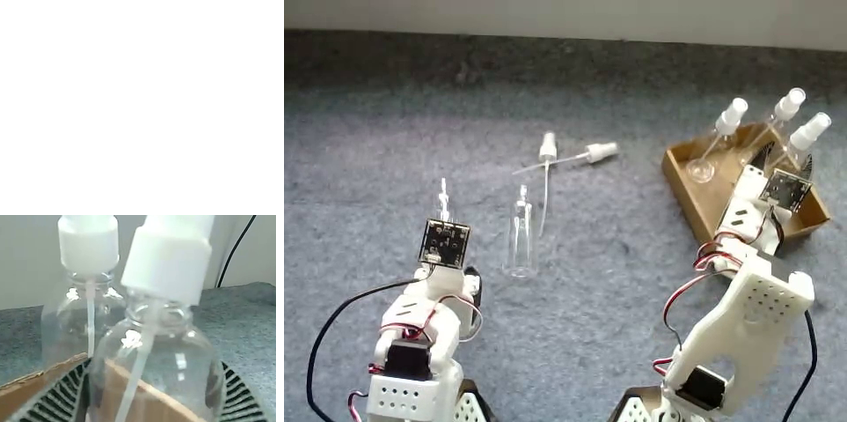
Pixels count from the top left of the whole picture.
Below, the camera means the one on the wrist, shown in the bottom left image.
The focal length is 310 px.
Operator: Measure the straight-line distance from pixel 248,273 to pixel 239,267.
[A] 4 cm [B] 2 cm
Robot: [B] 2 cm
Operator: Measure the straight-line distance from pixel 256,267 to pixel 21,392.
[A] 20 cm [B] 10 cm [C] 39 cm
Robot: [C] 39 cm
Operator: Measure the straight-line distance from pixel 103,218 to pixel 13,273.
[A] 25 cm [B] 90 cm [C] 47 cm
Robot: [A] 25 cm
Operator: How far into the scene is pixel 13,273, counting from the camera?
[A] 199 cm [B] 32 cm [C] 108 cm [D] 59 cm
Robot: [B] 32 cm
